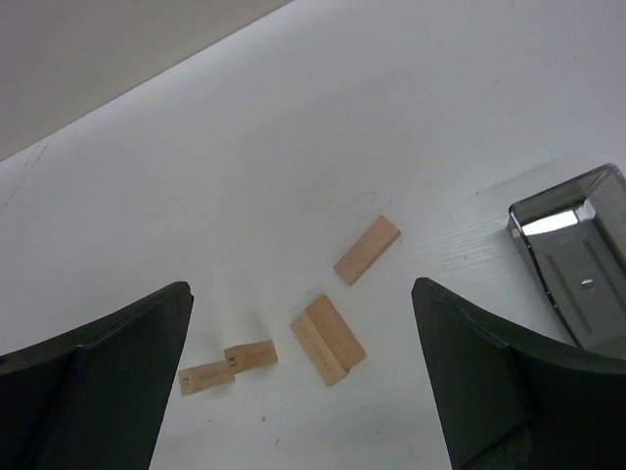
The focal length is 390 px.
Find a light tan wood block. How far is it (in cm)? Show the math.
Position in the image: (379, 237)
Endpoints: (341, 277), (392, 224)
Apparent size = √((392 - 341)² + (277 - 224)²) = 74 px
Physical size ≈ 7.4 cm
Distance from the camera = focal length × physical size / apparent size = 390 × 7.4 / 74 = 39.0 cm
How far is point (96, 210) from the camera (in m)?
0.562
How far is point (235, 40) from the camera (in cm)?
51.9
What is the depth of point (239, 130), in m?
0.492
